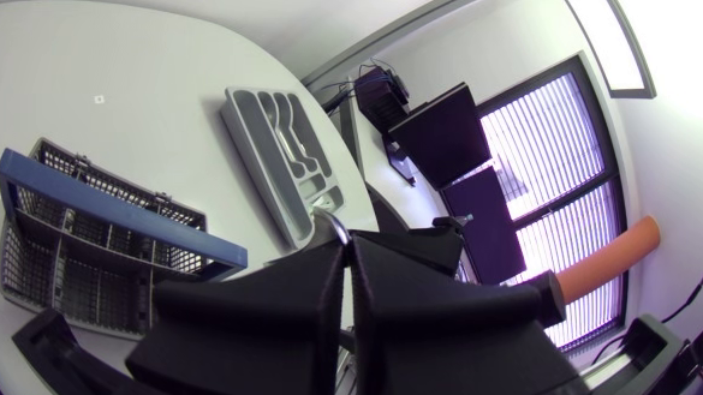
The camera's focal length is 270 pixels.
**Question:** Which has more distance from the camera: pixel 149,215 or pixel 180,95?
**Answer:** pixel 180,95

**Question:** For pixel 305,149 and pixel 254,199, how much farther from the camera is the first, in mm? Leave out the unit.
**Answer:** 233

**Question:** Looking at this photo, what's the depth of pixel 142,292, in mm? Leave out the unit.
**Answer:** 196

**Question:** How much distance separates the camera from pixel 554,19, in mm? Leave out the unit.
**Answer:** 1438

